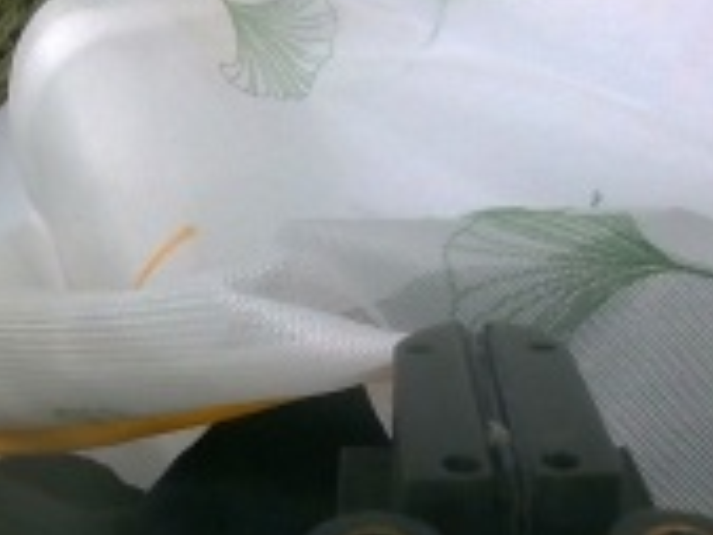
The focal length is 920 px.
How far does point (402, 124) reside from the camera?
26.9 centimetres

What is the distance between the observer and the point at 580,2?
271 millimetres

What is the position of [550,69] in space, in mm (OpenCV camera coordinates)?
(55, -56, 262)

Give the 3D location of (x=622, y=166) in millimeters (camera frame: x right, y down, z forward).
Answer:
(70, -26, 240)

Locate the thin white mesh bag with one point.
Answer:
(685, 326)

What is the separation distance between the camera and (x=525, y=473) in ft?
0.27

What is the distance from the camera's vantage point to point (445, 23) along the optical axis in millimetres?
283

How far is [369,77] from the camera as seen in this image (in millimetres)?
281

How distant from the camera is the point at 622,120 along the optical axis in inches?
9.72

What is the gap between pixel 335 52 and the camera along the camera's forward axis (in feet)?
0.94

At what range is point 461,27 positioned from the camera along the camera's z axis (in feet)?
0.92
